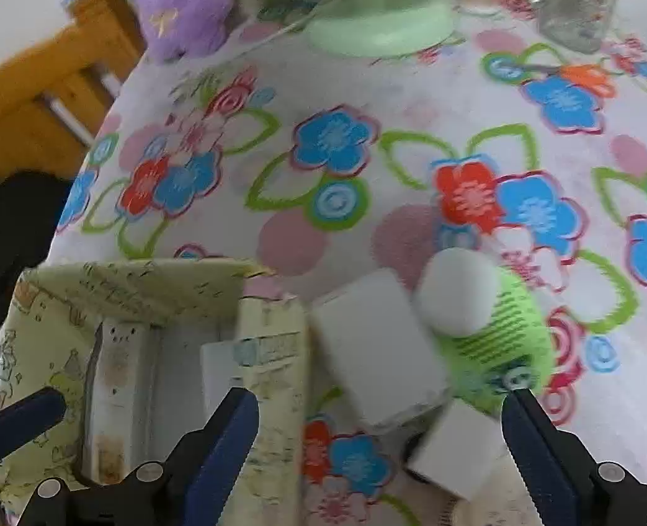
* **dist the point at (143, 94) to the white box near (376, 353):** 442 millimeters
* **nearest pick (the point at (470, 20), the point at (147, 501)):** the point at (147, 501)
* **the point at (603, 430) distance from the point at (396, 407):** 141 millimeters
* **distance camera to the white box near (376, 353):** 204 millimeters
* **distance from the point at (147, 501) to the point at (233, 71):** 434 millimeters
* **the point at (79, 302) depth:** 232 millimeters
